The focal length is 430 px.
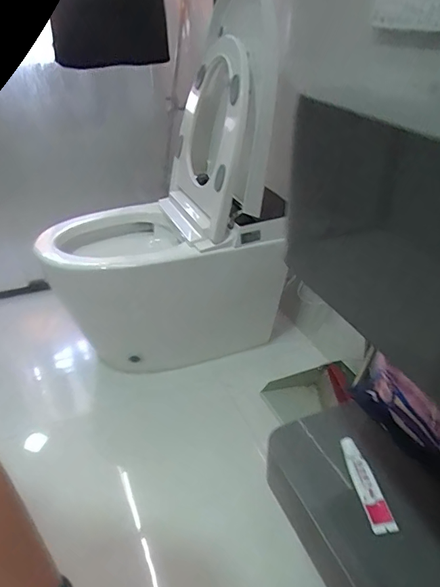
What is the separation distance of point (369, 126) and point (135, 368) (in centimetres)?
110.7

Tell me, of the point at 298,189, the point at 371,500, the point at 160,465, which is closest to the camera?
the point at 298,189

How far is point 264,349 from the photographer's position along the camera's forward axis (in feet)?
4.276

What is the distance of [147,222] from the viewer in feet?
4.367

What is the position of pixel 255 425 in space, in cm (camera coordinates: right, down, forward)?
(9.6, 35.7, 113.7)

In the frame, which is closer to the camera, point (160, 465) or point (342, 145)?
point (342, 145)

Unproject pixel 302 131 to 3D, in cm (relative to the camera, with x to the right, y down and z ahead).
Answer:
(6.5, -12.6, 34.8)

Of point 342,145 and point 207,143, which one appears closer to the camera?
point 342,145

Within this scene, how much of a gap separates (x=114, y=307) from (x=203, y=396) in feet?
1.174

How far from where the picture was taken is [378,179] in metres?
0.285

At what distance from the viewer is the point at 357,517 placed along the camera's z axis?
483 millimetres

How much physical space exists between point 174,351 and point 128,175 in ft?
3.767

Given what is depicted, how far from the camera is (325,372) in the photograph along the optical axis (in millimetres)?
1179

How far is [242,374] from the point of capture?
4.088 feet

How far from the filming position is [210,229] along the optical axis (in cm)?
112.2

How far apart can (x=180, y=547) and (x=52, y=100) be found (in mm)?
1379

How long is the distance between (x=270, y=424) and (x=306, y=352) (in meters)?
0.269

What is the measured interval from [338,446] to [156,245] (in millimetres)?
890

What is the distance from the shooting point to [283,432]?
22.79 inches

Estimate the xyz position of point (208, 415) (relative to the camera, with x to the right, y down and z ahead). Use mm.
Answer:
(-31, 347, 1204)

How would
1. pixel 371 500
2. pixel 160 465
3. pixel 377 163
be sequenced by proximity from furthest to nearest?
1. pixel 160 465
2. pixel 371 500
3. pixel 377 163

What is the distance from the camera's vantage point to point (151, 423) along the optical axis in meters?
1.294
